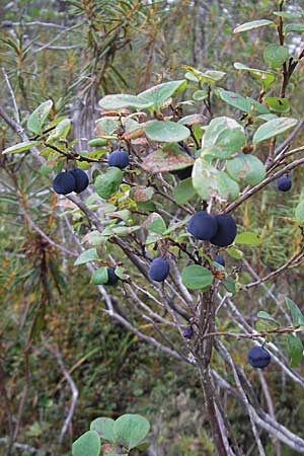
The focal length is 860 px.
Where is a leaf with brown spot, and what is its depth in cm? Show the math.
Location: (166, 160)
Edges: (142, 164), (188, 156)
Apparent size = √((188 − 142)² + (164 − 156)²) = 47 px
Actual size ≈ 1.5 cm
Distance = focal length × actual size ÷ apparent size = 860 × 1.5 ÷ 47 = 27.4 cm
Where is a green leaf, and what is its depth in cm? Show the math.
Location: (124, 101)
Edges: (98, 102), (152, 102)
Apparent size = 152 − 98 = 54 px
Actual size ≈ 1.7 cm
Distance = focal length × actual size ÷ apparent size = 860 × 1.7 ÷ 54 = 27.1 cm
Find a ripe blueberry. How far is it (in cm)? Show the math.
Location: (224, 231)
Edges: (220, 246), (228, 215)
Apparent size = √((228 − 220)² + (246 − 215)²) = 32 px
Actual size ≈ 1.0 cm
Distance = focal length × actual size ÷ apparent size = 860 × 1.0 ÷ 32 = 26.9 cm
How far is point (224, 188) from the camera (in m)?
0.24
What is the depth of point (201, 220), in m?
0.27
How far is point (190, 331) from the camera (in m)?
0.36
